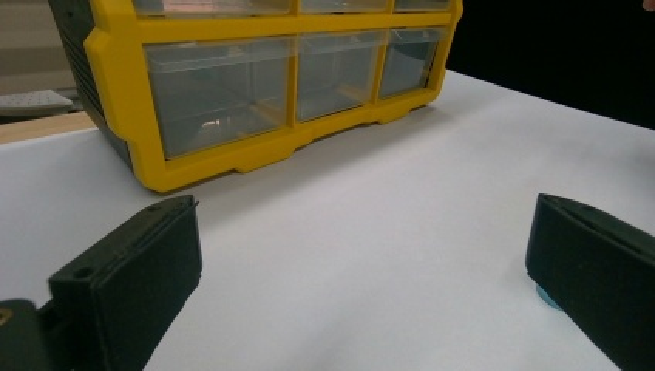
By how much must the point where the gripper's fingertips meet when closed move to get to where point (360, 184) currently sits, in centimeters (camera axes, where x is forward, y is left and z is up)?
(17.8, -1.9, 0.8)

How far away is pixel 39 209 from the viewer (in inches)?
9.03

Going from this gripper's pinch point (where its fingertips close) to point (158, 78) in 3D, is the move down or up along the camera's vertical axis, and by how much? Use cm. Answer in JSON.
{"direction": "up", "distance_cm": 7.7}

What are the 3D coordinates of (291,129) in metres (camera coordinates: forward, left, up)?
(0.313, 0.034, 0.053)

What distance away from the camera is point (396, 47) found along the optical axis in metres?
0.374

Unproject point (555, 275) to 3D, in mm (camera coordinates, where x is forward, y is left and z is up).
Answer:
(74, -51, -20)

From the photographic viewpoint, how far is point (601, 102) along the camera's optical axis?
2.183 ft

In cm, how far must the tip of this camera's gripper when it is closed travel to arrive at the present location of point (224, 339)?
10.6

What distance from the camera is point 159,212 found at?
2.98 inches

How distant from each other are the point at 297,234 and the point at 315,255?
0.076 ft

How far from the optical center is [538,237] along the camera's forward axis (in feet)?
0.256

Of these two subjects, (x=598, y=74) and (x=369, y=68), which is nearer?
(x=369, y=68)

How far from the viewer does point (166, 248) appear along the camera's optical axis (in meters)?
0.070

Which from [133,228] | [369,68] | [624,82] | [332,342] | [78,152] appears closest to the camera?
[133,228]

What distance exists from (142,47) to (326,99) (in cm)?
18.2

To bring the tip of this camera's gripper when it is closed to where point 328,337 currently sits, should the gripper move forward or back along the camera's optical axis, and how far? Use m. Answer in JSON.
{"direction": "forward", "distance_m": 0.059}

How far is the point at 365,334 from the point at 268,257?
0.077 metres

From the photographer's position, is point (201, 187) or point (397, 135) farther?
point (397, 135)

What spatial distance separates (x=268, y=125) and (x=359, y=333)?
7.65 inches

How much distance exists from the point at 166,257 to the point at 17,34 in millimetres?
1273

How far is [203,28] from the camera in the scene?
0.213 m

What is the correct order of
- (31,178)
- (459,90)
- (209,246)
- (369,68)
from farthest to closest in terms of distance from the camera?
(459,90), (369,68), (31,178), (209,246)

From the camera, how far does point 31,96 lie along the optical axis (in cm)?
94.2

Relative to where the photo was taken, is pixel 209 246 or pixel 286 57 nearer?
pixel 209 246

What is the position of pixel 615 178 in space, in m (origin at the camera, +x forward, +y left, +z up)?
(0.345, -0.299, 0.008)

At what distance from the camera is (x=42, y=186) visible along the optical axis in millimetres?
250

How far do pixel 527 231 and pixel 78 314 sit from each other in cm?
28.6
